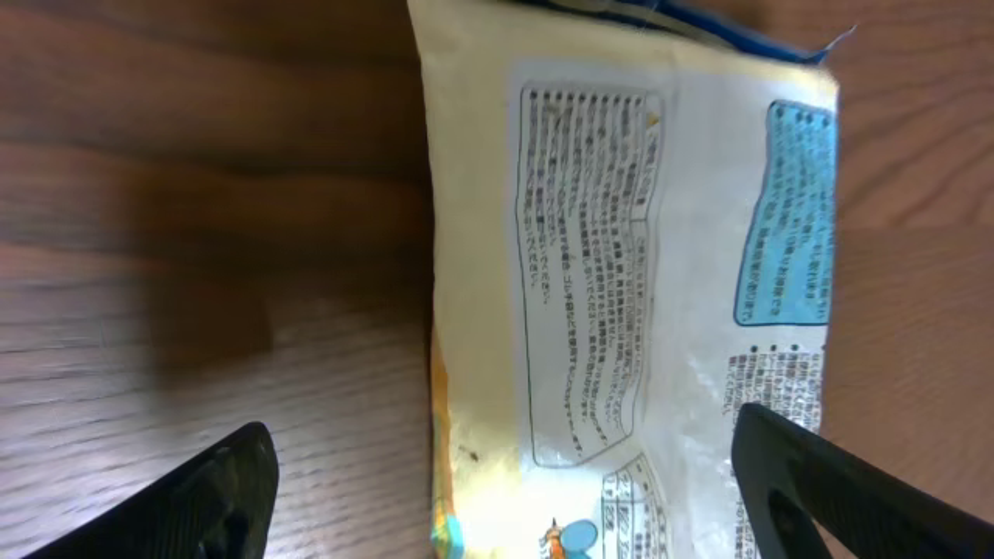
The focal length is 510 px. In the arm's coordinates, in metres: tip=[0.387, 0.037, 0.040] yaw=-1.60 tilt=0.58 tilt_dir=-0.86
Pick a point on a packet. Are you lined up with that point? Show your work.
Packet: at (632, 142)
Where the gripper would land: (435, 414)
Gap right in the image: about 0.048 m
Gap up in the image: about 0.068 m
Image right, in the arm's axes = (cos(yaw), sin(yaw)) = (cos(-1.60), sin(-1.60)) = (-0.029, -1.000)
Image up, in the arm's axes = (-sin(yaw), cos(yaw)) = (1.000, -0.029)
Move = gap right * image right + gap up * image up = 0.048 * (-0.029, -1.000) + 0.068 * (1.000, -0.029) = (0.067, -0.050) m
Target = tip + move = (0.387, 0.037) + (0.067, -0.050) = (0.454, -0.013) m
Length of the move = sqrt(0.067^2 + (-0.050)^2) = 0.084 m
Lined up (within 0.02 m)? 0.084 >= 0.02, so no
